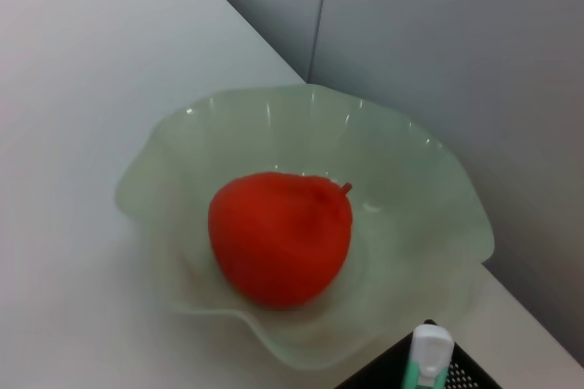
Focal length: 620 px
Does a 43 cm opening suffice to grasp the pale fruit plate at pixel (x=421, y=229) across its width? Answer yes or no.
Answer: Yes
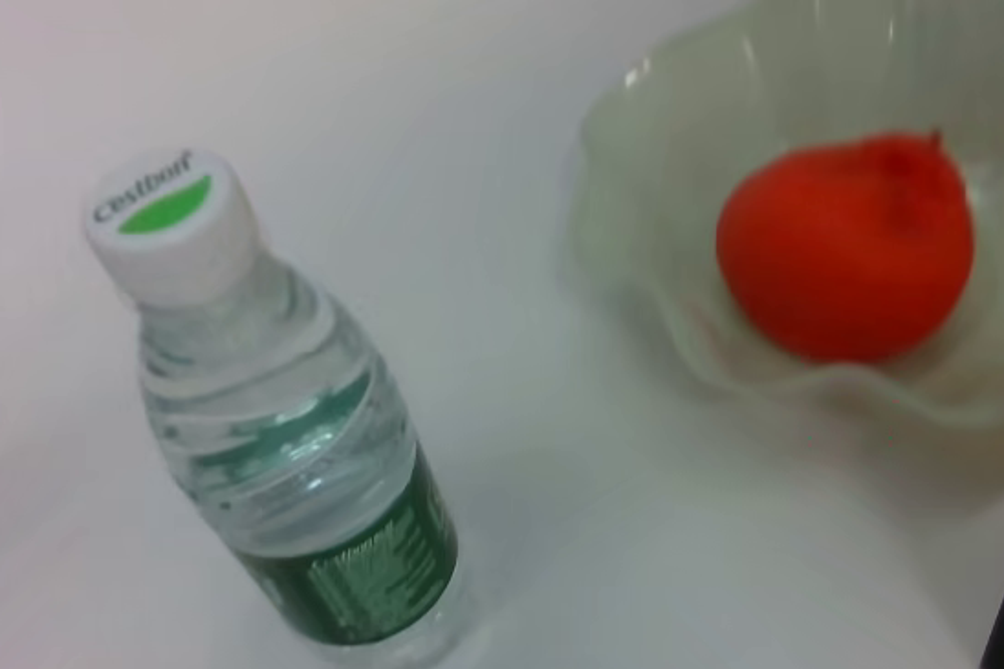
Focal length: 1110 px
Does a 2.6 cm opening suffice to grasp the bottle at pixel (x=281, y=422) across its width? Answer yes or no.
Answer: No
